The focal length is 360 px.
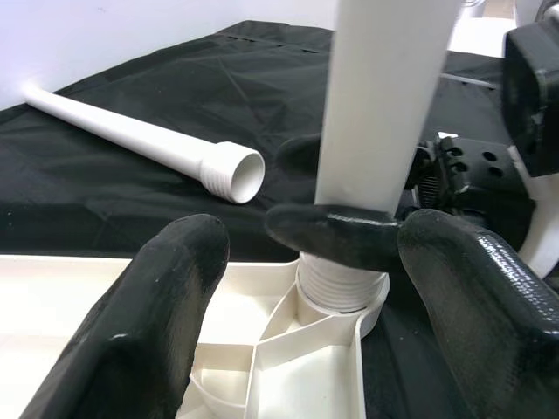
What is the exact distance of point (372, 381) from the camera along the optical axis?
181 millimetres

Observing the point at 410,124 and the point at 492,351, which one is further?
the point at 410,124

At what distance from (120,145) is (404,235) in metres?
0.339

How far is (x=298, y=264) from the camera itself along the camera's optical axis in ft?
0.647

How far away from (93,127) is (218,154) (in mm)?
180

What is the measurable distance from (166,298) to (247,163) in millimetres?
237

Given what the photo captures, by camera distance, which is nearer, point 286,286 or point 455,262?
point 455,262

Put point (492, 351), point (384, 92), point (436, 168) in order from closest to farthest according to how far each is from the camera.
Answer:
point (492, 351)
point (384, 92)
point (436, 168)

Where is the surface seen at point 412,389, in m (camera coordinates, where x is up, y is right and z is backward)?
(-0.094, 0.067, -0.176)

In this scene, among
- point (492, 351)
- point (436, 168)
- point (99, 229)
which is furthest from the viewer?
point (99, 229)

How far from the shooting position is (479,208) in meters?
0.147

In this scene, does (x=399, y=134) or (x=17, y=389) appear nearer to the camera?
(x=399, y=134)

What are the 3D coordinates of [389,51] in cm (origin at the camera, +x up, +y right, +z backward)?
(5.0, 3.5, -11.2)

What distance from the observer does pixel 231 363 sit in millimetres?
180

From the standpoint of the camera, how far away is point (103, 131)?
36.0 centimetres

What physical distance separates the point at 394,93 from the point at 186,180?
23.7 centimetres

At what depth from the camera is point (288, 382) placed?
17.6 cm

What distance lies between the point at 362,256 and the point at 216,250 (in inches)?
2.80

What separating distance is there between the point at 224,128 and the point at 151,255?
1.116 ft

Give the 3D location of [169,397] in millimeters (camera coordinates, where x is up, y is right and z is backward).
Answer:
(-36, -21, -65)

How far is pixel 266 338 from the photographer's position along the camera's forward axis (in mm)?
184

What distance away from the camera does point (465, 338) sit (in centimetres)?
6.9

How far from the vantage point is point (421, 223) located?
0.091 meters
